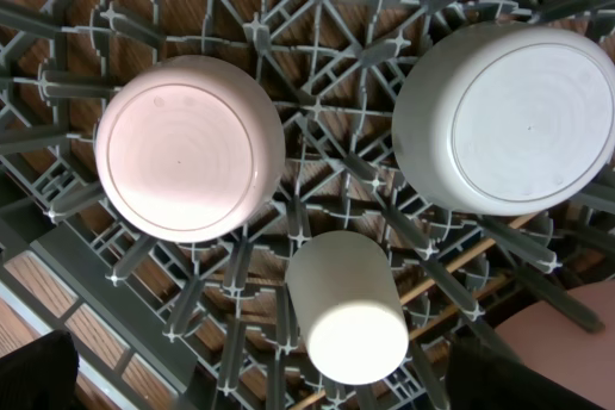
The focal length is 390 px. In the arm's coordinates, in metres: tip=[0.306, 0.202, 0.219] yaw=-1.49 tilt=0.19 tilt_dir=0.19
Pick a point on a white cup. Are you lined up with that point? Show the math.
White cup: at (342, 290)
Going straight down, the gripper lands at: (267, 208)
Gap right in the image: about 0.043 m
Gap up in the image: about -0.039 m
Image right, in the arm's axes = (cos(yaw), sin(yaw)) = (cos(-1.49), sin(-1.49)) = (0.081, -0.997)
Image up, in the arm's axes = (-sin(yaw), cos(yaw)) = (0.997, 0.081)
Move = gap right * image right + gap up * image up = 0.043 * (0.081, -0.997) + (-0.039) * (0.997, 0.081) = (-0.035, -0.046) m
Goal = tip + move = (0.306, 0.202) + (-0.035, -0.046) = (0.271, 0.156) m
Length of the move = sqrt((-0.035)^2 + (-0.046)^2) = 0.058 m
Lined up (within 0.02 m)? 0.058 >= 0.02, so no
